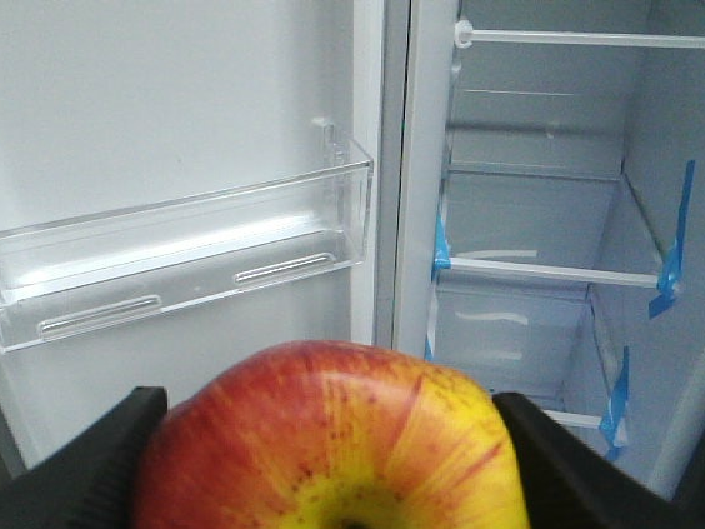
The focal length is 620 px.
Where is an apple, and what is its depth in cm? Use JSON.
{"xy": [335, 469], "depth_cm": 9.2}
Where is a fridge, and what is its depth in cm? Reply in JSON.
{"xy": [481, 188], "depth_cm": 109.2}
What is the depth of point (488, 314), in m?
1.239
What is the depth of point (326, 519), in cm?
9.3
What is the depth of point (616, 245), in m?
1.015
